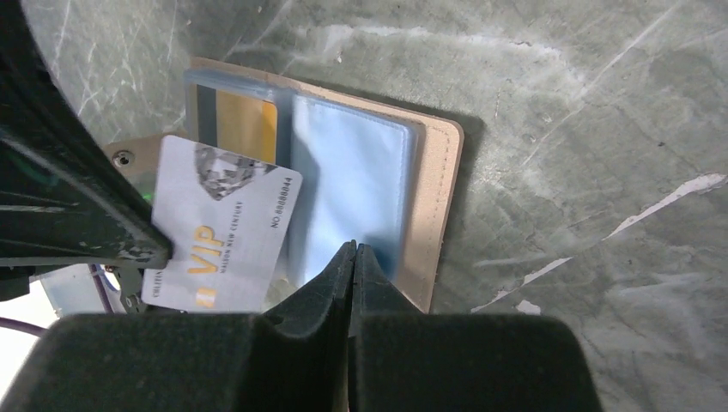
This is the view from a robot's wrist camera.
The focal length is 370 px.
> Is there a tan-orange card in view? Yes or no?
Yes
